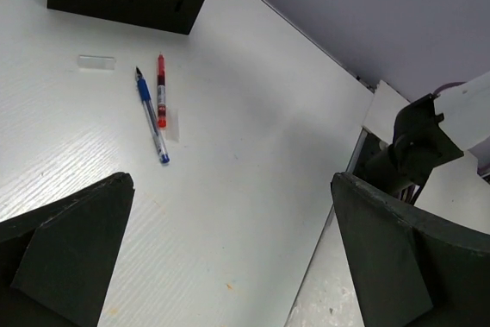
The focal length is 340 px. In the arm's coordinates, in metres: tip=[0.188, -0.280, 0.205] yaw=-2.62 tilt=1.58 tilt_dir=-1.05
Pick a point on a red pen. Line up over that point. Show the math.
Red pen: pixel (162, 122)
Going straight down, the gripper lands at: (138, 293)
Error right in the picture ~ -0.011 m, after correcting for the viewing angle (in raw pixels, the point is right of the landing spot)
Error up in the picture ~ 0.181 m
Picture right, in the arm's axes = (cos(yaw), sin(yaw)) = (cos(-2.62), sin(-2.62)) = (-0.867, -0.498)
Picture up, in the arm's axes = (-sin(yaw), cos(yaw)) = (0.498, -0.867)
Move = error right * picture right + error up * picture up = -0.011 * (-0.867, -0.498) + 0.181 * (0.498, -0.867) = (0.100, -0.151) m
New position = tip + move = (0.188, -0.280) + (0.100, -0.151) = (0.288, -0.431) m
Length of the move = sqrt(0.100**2 + (-0.151)**2) = 0.181 m
Lined up before moving (within 0.02 m)? 0.181 >= 0.02, so no
